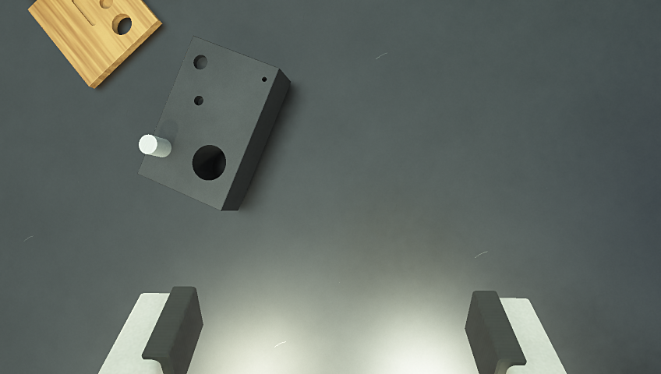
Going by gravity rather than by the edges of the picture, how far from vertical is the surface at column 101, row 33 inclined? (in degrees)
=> 90°
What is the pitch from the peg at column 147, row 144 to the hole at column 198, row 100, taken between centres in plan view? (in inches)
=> 2.0 inches
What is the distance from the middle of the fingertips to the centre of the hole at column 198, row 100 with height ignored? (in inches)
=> 7.6 inches
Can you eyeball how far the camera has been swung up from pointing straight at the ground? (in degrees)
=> 9°
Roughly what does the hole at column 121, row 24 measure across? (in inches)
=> 0.8 inches
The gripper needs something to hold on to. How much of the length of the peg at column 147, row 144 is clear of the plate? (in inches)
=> 0.9 inches
